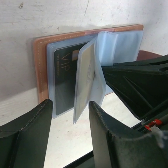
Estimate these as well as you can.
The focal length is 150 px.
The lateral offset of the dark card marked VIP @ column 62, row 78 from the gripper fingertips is 10 millimeters to the left.
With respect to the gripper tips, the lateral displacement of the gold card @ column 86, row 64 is 18 millimeters to the right.
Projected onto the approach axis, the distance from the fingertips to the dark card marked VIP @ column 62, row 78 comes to 33 millimeters.
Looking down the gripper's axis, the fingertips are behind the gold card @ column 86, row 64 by 41 millimeters.
